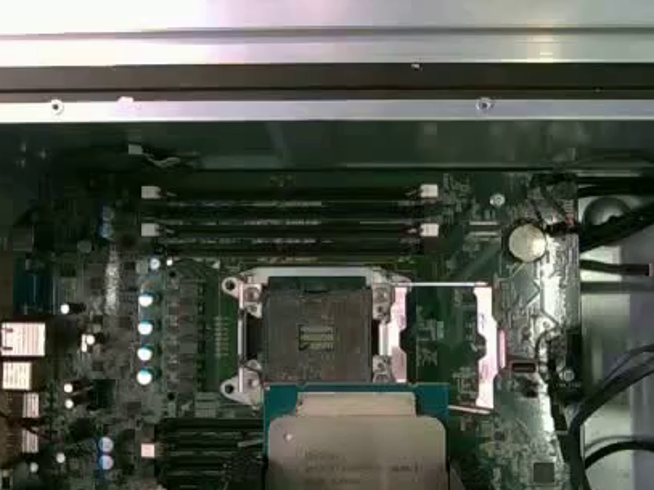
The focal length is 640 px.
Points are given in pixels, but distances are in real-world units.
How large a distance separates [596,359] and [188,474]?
0.233 metres

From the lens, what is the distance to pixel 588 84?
7.91 inches

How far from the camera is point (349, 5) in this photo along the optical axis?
14.63 inches

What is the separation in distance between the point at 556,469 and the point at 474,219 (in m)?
0.141

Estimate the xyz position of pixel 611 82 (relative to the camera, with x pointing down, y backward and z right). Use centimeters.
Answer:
(-5.1, -20.1, 9.0)

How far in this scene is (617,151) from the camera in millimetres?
303

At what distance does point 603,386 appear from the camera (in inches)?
12.04

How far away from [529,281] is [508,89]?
0.560 ft

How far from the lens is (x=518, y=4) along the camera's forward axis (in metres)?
0.370

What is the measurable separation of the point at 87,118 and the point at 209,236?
0.151 metres

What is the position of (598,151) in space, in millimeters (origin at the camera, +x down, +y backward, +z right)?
(-45, -304, 129)

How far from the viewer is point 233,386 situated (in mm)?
345

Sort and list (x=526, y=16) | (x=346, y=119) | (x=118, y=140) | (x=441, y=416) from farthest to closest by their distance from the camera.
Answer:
(x=526, y=16)
(x=118, y=140)
(x=346, y=119)
(x=441, y=416)

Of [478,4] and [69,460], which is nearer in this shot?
[69,460]

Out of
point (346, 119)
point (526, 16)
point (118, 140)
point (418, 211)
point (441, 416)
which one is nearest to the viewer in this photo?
point (441, 416)

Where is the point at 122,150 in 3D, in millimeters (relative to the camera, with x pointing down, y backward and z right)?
(-46, -304, -98)

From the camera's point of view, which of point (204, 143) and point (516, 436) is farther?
point (516, 436)

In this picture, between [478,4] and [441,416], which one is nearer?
[441,416]

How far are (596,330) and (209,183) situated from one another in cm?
23.1

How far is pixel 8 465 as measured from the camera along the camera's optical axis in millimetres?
328

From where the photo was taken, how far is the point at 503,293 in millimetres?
348

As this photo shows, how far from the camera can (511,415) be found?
1.132 feet

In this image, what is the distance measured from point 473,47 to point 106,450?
0.303 metres
